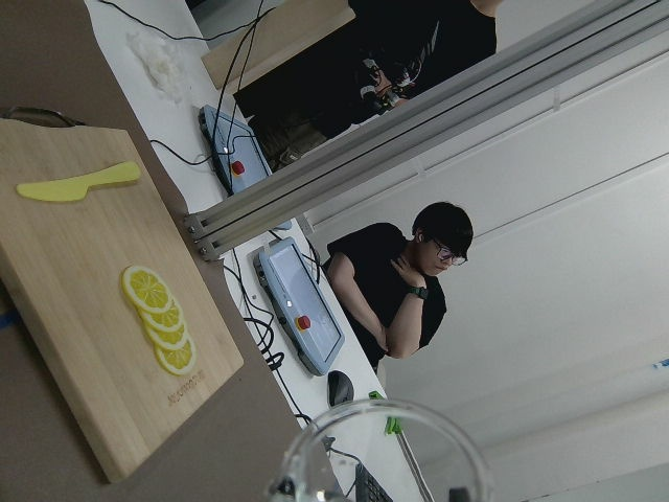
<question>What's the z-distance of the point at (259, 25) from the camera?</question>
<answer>119.3 centimetres</answer>
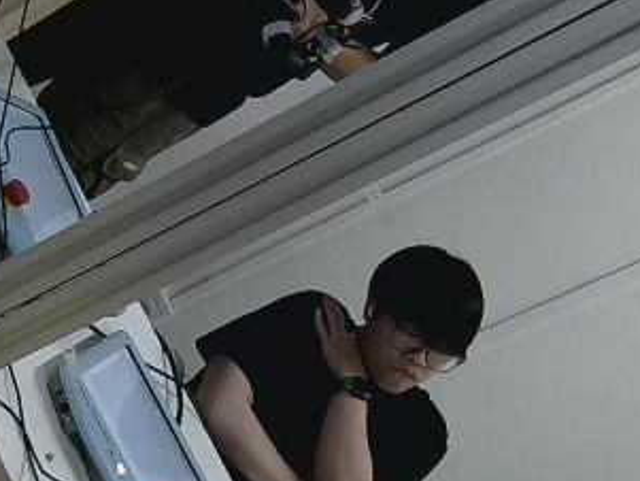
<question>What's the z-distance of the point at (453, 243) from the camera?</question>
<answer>251.2 centimetres</answer>
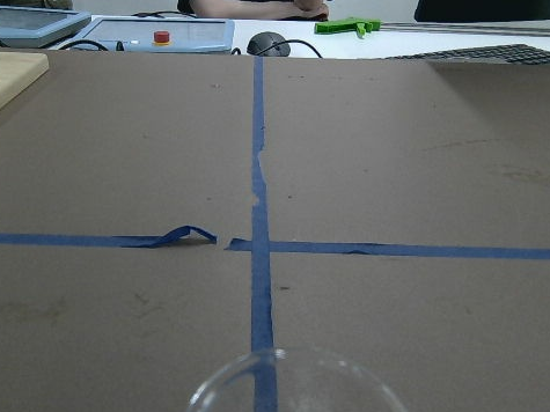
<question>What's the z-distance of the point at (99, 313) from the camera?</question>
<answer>25.8 centimetres</answer>
